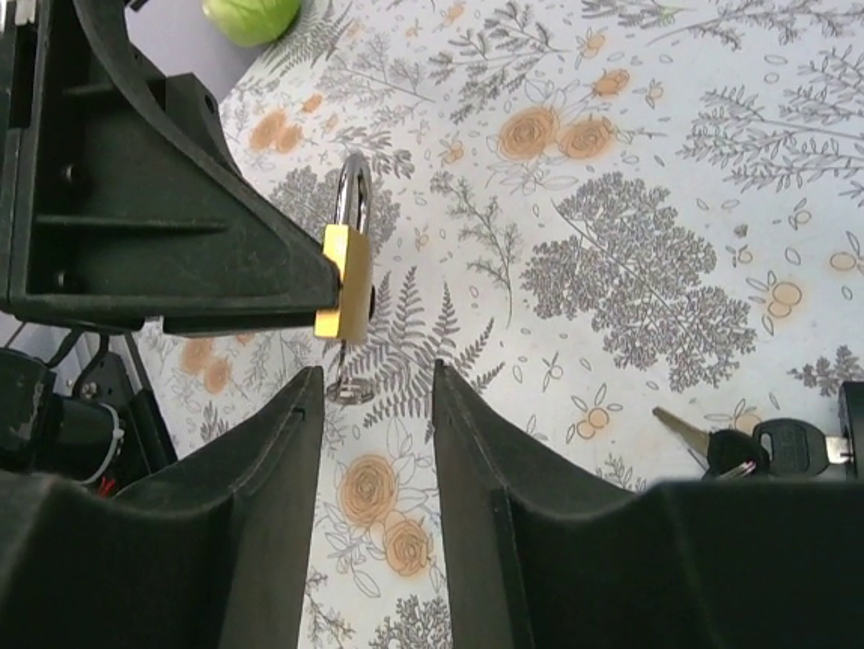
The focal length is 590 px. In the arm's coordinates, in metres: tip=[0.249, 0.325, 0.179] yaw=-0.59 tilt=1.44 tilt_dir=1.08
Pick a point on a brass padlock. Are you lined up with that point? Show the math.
Brass padlock: pixel (346, 240)
Spot straight below the gripper: (587, 500)
Error right in the picture ≈ -0.001 m
Error up in the picture ≈ 0.036 m
Picture right, in the arm's axes = (cos(yaw), sin(yaw)) = (cos(-0.59), sin(-0.59)) = (0.831, -0.556)
Picture up, in the arm's axes = (-sin(yaw), cos(yaw)) = (0.556, 0.831)
Move = error right × picture right + error up × picture up = -0.001 × (0.831, -0.556) + 0.036 × (0.556, 0.831) = (0.019, 0.030) m
Target = tip + move = (0.249, 0.325) + (0.019, 0.030) = (0.268, 0.355) m
Length of the move = √(0.019² + 0.030²) = 0.036 m
Lined up (within 0.02 m)? 0.036 ≥ 0.02, so no
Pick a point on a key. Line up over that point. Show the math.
Key: pixel (801, 450)
Spot straight below the gripper: (587, 500)
Error right in the picture ≈ 0.085 m
Error up in the picture ≈ 0.004 m
Picture right, in the arm's axes = (cos(yaw), sin(yaw)) = (cos(-0.59), sin(-0.59)) = (0.831, -0.556)
Picture up, in the arm's axes = (-sin(yaw), cos(yaw)) = (0.556, 0.831)
Move = error right × picture right + error up × picture up = 0.085 × (0.831, -0.556) + 0.004 × (0.556, 0.831) = (0.073, -0.044) m
Target = tip + move = (0.249, 0.325) + (0.073, -0.044) = (0.322, 0.281) m
Length of the move = √(0.073² + (-0.044)²) = 0.085 m
Lined up already (within 0.02 m)? 0.085 ≥ 0.02, so no
